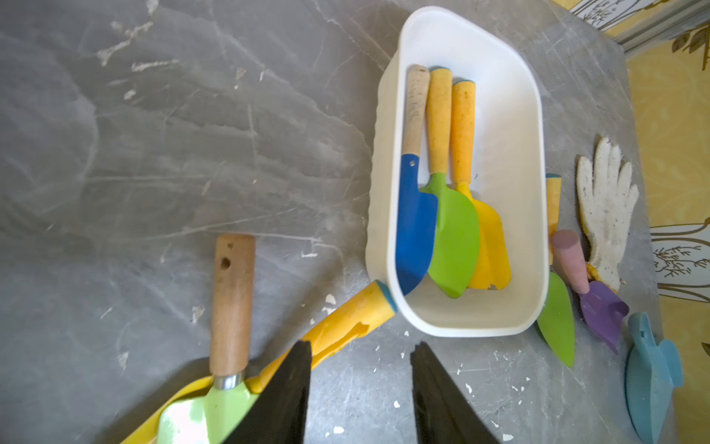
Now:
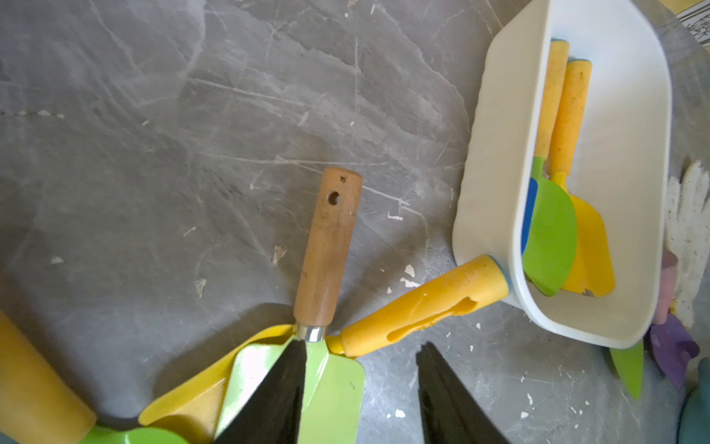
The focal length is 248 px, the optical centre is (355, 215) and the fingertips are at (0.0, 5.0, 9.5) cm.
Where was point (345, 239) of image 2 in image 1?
[243, 294]
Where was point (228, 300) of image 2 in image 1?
[153, 366]
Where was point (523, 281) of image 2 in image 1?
[402, 301]
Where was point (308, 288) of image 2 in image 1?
[215, 344]
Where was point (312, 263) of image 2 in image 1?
[215, 321]
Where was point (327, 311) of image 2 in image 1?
[237, 359]
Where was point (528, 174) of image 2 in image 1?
[394, 208]
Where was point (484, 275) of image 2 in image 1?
[371, 301]
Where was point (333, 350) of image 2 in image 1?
[254, 390]
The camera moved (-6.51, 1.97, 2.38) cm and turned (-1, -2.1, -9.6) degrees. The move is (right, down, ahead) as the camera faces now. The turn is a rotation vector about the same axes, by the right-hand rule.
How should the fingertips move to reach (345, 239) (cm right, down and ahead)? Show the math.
Match in image 1: (243, 294)
Lens distortion: small
Without the rotation = (243, 294) rotated by (1, 2.1, 9.6) degrees = (243, 269)
Shift in x = 243 − 345 = -102 px
Pixels from centre = 243 − 355 = -112 px
Depth = (focal length × move right − pixels from centre × move ahead) ÷ shift = (248 × (-6.51) − (-112) × 2.38) ÷ (-102) = (-1614.48 − (-266.56)) ÷ (-102) = -1347.92 ÷ (-102) = 13.2 cm
Right of the camera = (x − centre x) × depth ÷ focal length = (345 − 355) × 13.2 ÷ 248 = -0.5 cm
Down from the camera = (y − centre y) × depth ÷ focal length = (239 − 215) × 13.2 ÷ 248 = 1.3 cm
Offset = (right, down, depth) − fingertips = (-0.5, 1.3, 13.2) − (0.0, 5.0, 9.5) = (-0.5, -3.7, 3.7) cm
Between the fingers? no
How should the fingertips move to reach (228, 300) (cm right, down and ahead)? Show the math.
Match in image 1: (153, 366)
Lens distortion: small
Without the rotation = (153, 366) rotated by (1, 2.1, 9.6) degrees = (149, 322)
Shift in x = 149 − 228 = -79 px
Pixels from centre = 149 − 355 = -206 px
Depth = (focal length × move right − pixels from centre × move ahead) ÷ shift = (248 × (-6.51) − (-206) × 2.38) ÷ (-79) = (-1614.48 − (-490.28)) ÷ (-79) = -1124.2 ÷ (-79) = 14.2 cm
Right of the camera ≈ -7.3 cm
Down from the camera ≈ 4.6 cm
Offset = (right, down, depth) − fingertips = (-7.3, 4.6, 14.2) − (0.0, 5.0, 9.5) = (-7.3, -0.4, 4.7) cm
Between the fingers? no
